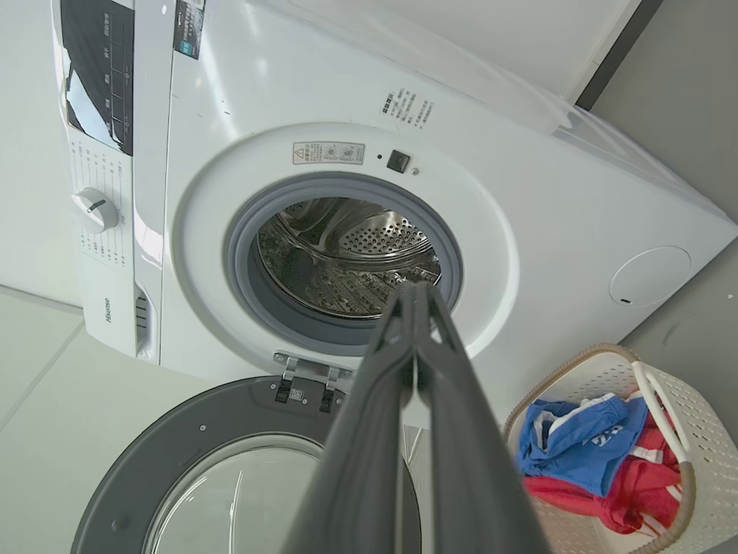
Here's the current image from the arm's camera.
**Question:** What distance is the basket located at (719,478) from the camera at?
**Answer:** 340 mm

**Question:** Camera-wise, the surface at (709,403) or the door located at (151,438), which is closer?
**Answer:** the surface at (709,403)

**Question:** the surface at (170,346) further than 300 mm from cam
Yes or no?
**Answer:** yes

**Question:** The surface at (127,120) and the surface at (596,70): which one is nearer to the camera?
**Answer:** the surface at (127,120)

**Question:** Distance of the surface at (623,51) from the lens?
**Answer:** 808 mm

